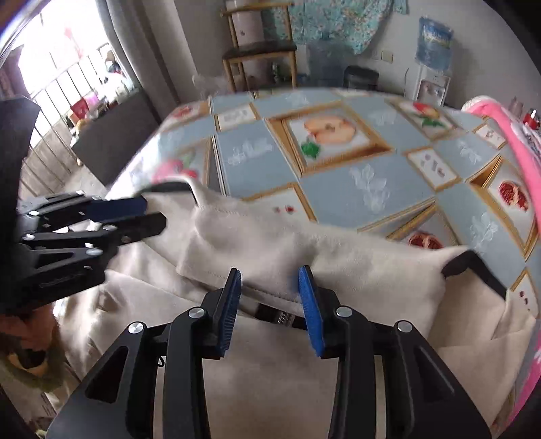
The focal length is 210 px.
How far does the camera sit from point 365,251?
4.88 inches

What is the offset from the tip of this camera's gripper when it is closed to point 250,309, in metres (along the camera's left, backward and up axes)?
(0.014, -0.011, -0.025)

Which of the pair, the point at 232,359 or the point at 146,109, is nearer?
the point at 232,359

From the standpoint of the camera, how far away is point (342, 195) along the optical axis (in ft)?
0.62

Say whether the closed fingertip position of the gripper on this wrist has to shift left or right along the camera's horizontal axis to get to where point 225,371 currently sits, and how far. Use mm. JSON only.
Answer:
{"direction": "left", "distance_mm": 30}

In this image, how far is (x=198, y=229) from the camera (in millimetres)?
153

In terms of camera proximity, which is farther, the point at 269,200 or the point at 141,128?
the point at 141,128

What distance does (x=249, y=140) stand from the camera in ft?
0.83

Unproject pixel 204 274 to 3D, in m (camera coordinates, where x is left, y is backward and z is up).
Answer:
(0.046, -0.142, -0.036)

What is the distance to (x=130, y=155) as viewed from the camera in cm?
112.0

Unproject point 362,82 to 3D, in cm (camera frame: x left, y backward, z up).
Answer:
(-60.1, -99.7, 89.7)

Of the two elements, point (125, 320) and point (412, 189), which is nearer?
point (125, 320)

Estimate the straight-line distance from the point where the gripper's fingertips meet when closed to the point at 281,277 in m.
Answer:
0.009

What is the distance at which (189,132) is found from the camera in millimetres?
295

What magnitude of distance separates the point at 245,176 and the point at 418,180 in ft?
0.64

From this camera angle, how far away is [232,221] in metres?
0.15

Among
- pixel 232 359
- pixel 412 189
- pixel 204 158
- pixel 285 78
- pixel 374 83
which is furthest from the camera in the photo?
pixel 285 78

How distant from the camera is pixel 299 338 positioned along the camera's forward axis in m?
0.11

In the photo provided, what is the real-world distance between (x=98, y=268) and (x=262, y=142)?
0.740 feet

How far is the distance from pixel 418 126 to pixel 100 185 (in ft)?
5.52

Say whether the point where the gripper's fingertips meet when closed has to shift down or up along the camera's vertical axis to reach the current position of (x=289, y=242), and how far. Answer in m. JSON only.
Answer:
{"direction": "up", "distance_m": 0.024}

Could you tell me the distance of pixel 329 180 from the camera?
200mm

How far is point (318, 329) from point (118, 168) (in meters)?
1.51

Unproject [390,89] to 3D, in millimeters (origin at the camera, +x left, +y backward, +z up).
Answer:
(-973, -1188, 1064)

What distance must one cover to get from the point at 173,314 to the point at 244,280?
0.201ft

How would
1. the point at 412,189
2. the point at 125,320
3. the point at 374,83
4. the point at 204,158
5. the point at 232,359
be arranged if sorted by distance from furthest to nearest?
1. the point at 374,83
2. the point at 204,158
3. the point at 412,189
4. the point at 125,320
5. the point at 232,359
